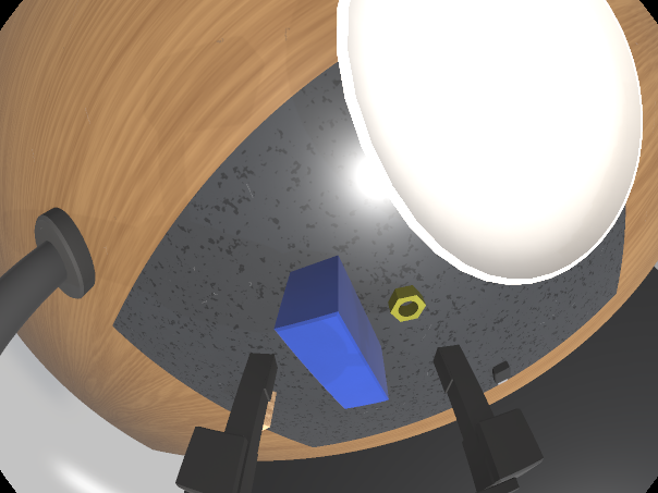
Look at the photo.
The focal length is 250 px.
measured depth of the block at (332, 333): 3.9in.
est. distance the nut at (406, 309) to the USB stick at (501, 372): 6.0in.
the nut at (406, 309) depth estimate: 5.8in.
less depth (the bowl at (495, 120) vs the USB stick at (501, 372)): The bowl.
